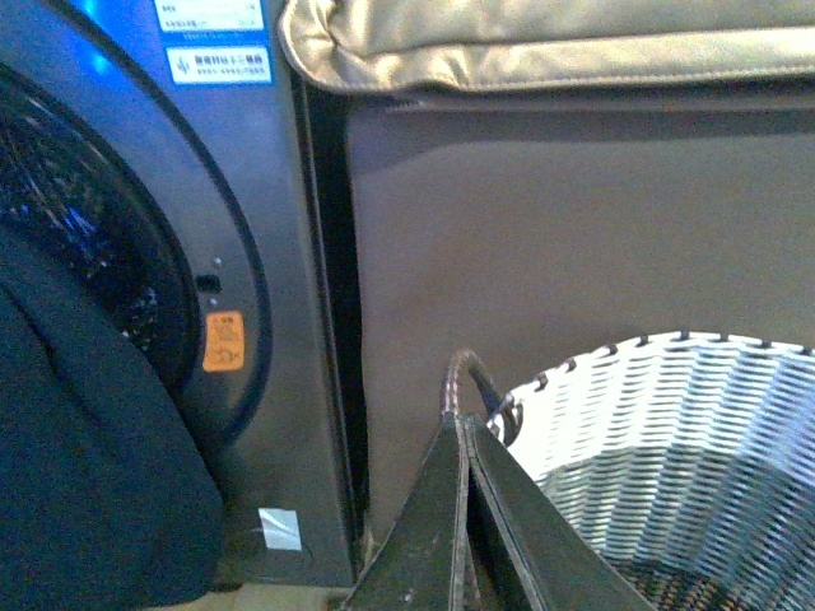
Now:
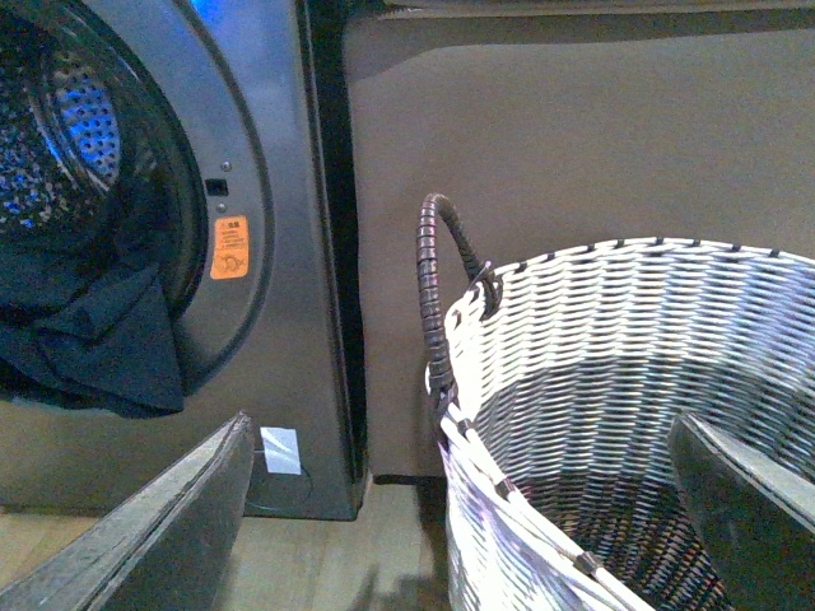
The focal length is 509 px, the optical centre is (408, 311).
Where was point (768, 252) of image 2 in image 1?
[799, 349]
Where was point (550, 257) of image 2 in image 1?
[572, 366]
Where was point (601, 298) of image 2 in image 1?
[621, 395]
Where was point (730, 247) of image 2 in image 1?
[759, 343]
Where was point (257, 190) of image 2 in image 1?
[253, 286]
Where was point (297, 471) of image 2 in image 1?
[297, 547]
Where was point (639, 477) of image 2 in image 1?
[653, 560]
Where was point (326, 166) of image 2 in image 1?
[327, 260]
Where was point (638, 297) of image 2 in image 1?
[659, 390]
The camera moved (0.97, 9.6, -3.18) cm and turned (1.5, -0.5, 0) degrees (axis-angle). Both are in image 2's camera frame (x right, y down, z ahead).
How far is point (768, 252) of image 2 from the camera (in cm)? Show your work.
Match in image 1: (799, 349)
Lens distortion: small
With the camera's turn undone = (799, 349) rotated by (-1.5, 0.5, 0) degrees = (807, 363)
Disparity in y = 363 - 252 = 111 px
Pixels from centre = 363 - 311 = 52 px
Depth = (focal length * move down - pixels from centre * move ahead) / disparity = (509 * 9.6 - 52 * (-3.18)) / 111 = (4886.4 - (-165.36)) / 111 = 5051.76 / 111 = 45.5 cm
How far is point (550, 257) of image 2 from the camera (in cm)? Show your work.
Match in image 1: (572, 366)
Lens distortion: small
With the camera's turn undone = (572, 366) rotated by (-1.5, 0.5, 0) degrees = (577, 380)
Disparity in y = 380 - 257 = 123 px
Pixels from centre = 380 - 311 = 69 px
Depth = (focal length * move down - pixels from centre * move ahead) / disparity = (509 * 9.6 - 69 * (-3.18)) / 123 = (4886.4 - (-219.42)) / 123 = 5105.82 / 123 = 41.5 cm
